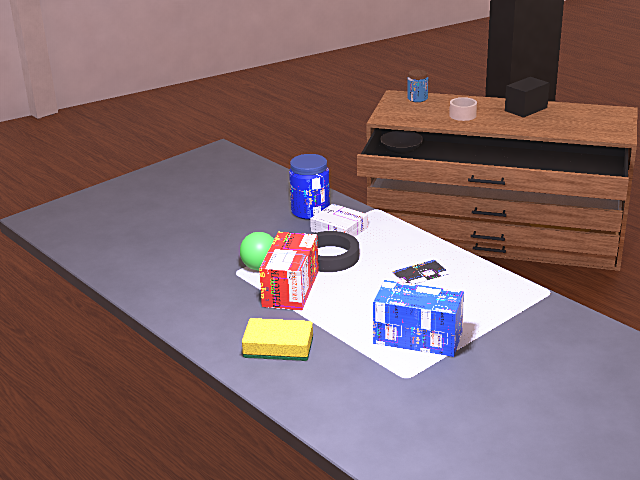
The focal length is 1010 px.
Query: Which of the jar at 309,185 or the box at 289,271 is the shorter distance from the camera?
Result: box
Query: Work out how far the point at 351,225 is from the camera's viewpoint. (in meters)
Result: 1.83
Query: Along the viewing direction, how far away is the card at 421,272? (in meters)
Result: 1.74
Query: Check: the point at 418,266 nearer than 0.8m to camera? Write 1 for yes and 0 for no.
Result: 0
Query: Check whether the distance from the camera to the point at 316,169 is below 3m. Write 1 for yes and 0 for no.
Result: 1
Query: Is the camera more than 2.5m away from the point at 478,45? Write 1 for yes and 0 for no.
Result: 1
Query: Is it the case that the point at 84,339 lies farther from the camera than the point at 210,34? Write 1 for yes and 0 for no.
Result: 0
